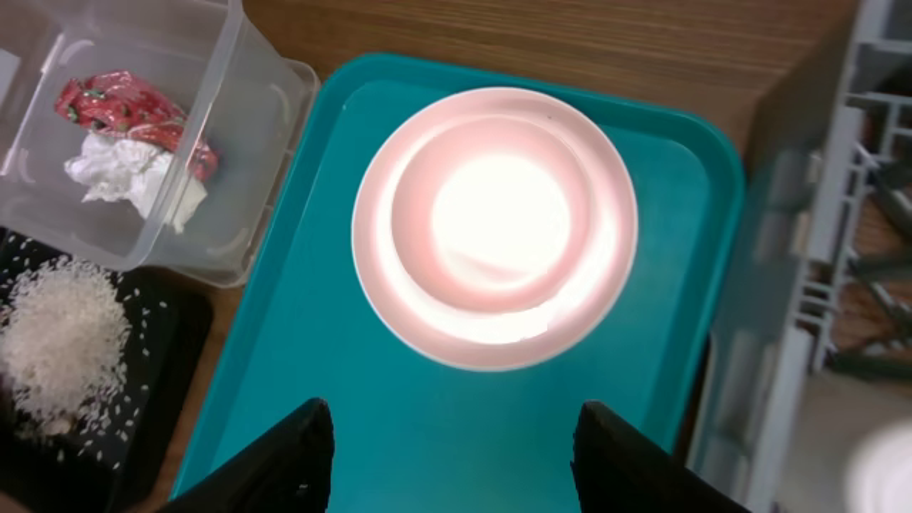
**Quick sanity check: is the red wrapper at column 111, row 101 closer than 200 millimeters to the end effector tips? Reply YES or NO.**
NO

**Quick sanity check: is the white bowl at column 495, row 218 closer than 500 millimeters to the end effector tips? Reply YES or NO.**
YES

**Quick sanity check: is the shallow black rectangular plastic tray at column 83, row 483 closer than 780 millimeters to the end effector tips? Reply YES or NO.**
YES

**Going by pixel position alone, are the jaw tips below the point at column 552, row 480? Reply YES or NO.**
NO

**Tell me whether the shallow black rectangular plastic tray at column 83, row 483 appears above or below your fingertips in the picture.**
below

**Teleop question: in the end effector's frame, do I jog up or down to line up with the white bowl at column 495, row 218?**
down

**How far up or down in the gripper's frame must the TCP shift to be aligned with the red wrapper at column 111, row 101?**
up by 29 millimeters

